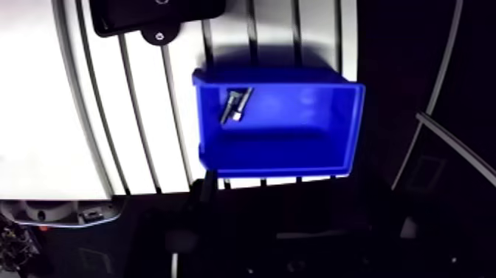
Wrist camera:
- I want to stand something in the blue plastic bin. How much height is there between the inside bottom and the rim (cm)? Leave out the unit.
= 7.5
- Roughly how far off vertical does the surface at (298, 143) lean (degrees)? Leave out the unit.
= 6
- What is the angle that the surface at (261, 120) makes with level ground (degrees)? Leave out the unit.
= 2
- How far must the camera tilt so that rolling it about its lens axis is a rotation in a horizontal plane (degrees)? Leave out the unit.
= 28
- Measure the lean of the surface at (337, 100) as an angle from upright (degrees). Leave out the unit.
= 1
